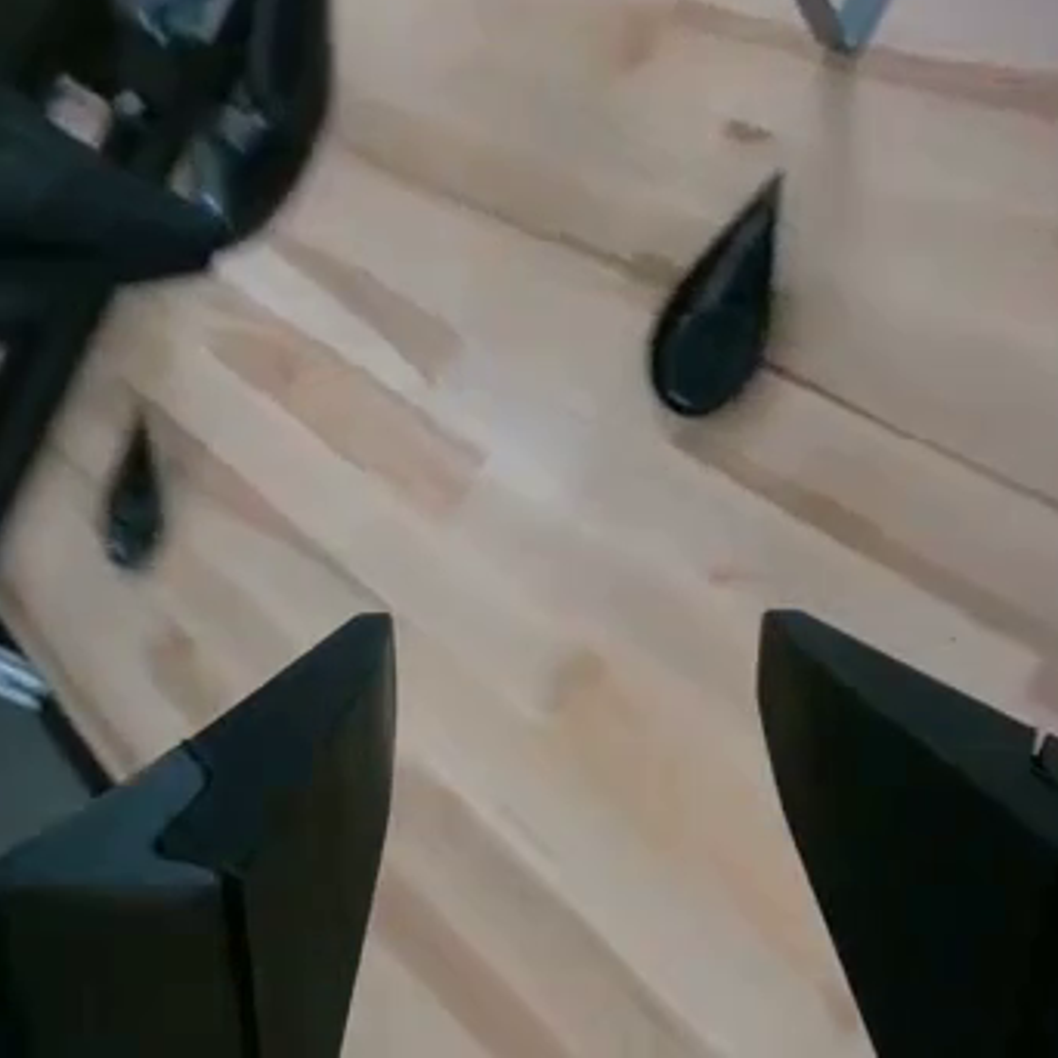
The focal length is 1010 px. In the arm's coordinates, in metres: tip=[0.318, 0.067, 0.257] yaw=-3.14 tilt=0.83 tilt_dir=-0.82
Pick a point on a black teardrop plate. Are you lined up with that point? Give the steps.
Black teardrop plate: at (713, 329)
Spot straight below the gripper: (1043, 694)
Offset right in the image ≈ -0.101 m
Offset up in the image ≈ 0.141 m
Image right, in the arm's axes = (cos(yaw), sin(yaw)) = (cos(-3.14), sin(-3.14)) = (-1.000, -0.002)
Image up, in the arm's axes = (-sin(yaw), cos(yaw)) = (0.002, -1.000)
Move = offset right × image right + offset up × image up = -0.101 × (-1.000, -0.002) + 0.141 × (0.002, -1.000) = (0.101, -0.141) m
New position = tip + move = (0.318, 0.067) + (0.101, -0.141) = (0.419, -0.074) m
Distance to move = √(0.101² + (-0.141)²) = 0.173 m
Lined up (within 0.02 m)? 0.173 ≥ 0.02, so no
